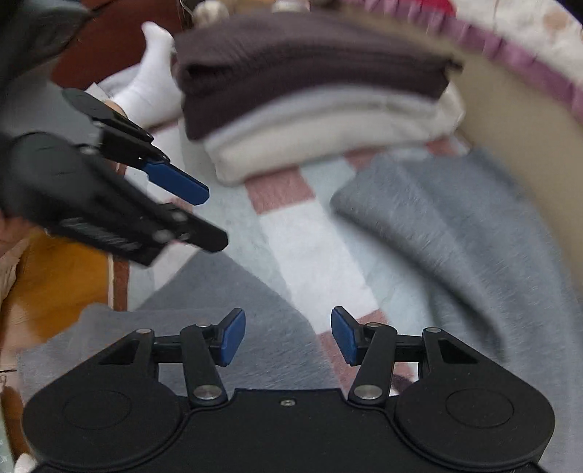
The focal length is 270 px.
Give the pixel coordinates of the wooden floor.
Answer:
(55, 277)

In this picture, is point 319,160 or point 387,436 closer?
point 387,436

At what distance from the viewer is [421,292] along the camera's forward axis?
0.194 meters

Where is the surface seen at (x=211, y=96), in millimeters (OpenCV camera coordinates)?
(-76, -142, 211)

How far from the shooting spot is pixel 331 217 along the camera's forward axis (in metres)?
0.232

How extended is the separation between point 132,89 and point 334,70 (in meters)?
0.345

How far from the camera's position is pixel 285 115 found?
24.4 cm

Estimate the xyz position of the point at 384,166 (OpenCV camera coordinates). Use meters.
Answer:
(0.088, -0.082, 0.240)

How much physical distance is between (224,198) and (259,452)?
0.239m

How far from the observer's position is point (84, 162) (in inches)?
3.30

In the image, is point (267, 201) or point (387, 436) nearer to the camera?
point (387, 436)

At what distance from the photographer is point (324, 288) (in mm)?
197

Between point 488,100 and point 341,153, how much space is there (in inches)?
10.17

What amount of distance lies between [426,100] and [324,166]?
0.571 ft

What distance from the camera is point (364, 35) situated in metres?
0.207

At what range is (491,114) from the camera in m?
0.276

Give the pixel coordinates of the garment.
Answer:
[456, 226]

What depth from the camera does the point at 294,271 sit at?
0.207 metres

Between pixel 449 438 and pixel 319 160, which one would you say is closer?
pixel 449 438
